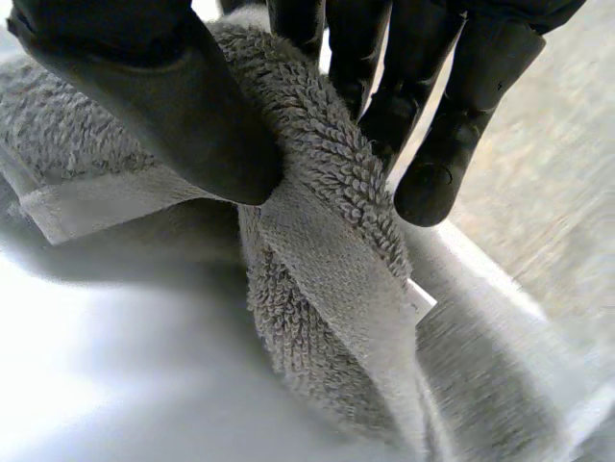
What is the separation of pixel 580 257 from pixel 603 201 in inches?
3.31

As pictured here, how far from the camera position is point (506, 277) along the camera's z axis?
1.981ft

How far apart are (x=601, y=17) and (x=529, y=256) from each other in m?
0.365

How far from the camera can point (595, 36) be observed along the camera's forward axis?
1.824 ft

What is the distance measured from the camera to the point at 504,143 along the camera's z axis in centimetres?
62.8

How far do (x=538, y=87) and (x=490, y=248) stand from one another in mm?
270

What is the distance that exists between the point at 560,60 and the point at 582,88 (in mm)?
60

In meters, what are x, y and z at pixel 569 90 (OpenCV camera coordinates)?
(0.404, -0.208, 0.571)

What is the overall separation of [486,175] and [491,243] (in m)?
0.115

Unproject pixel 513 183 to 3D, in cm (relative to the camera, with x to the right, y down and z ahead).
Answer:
(34.1, -7.2, 61.2)

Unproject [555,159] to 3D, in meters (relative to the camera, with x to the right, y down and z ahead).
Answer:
(0.386, -0.105, 0.575)

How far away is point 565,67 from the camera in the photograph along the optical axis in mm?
578

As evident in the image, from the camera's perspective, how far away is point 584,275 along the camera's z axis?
53.5 centimetres

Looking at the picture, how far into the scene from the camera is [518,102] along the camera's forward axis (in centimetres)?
61.9

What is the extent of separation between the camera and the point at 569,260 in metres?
0.549

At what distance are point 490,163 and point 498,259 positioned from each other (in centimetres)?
16.3

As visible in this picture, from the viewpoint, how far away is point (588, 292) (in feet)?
1.739

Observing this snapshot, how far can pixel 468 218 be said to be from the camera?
656 mm
